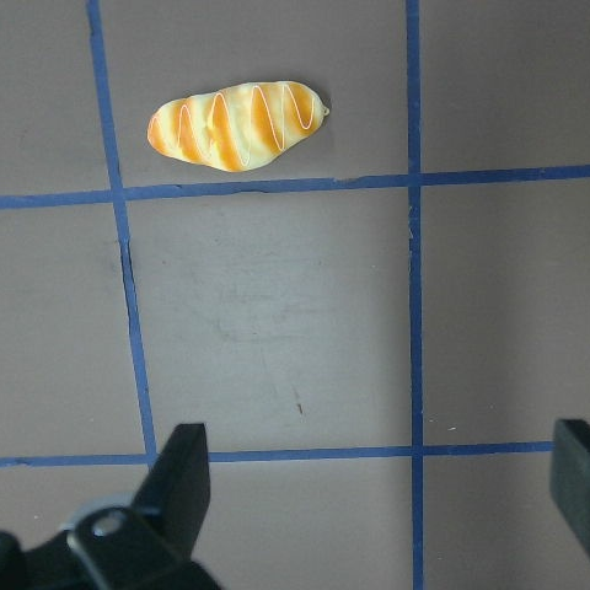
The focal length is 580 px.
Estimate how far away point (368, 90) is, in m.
0.44
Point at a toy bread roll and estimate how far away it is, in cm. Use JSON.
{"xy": [237, 128], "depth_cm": 40.8}
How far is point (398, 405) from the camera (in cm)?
50.0
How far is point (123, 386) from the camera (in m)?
0.50
